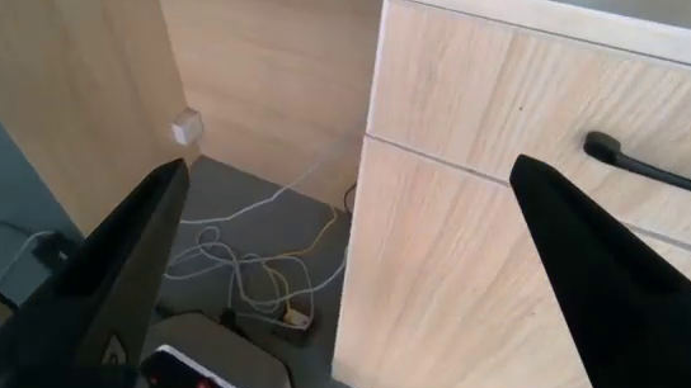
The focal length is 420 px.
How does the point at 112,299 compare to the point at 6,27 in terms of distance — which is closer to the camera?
the point at 112,299

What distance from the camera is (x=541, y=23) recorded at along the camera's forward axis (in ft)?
0.81

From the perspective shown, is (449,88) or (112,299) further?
(449,88)

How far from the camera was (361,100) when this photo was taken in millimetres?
1028

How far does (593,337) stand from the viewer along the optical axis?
9.2cm

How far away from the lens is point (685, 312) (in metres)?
0.07

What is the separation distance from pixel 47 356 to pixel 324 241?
49.18 inches

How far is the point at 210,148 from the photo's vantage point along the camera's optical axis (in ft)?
4.80

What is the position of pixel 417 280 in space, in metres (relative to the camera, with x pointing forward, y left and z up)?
(0.530, -0.089, -0.109)

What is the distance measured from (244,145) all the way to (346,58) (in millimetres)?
547

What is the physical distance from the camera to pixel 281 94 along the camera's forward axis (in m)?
1.13

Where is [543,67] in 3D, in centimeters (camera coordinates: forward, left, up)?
(27.2, -12.6, 8.1)

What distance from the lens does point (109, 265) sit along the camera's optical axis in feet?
0.26

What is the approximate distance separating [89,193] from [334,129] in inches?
27.18

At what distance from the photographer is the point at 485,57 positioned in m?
0.28

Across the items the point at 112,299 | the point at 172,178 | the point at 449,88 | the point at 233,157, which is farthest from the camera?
the point at 233,157

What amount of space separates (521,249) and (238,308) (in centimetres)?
95.0

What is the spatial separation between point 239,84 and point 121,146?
375mm

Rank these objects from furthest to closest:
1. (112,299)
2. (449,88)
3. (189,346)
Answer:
(189,346), (449,88), (112,299)

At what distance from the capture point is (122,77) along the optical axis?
1.06 m

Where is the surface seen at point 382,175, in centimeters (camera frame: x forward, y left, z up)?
(40.7, -3.6, 1.8)

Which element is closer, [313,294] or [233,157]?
[313,294]

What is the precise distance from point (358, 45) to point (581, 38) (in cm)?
72.3
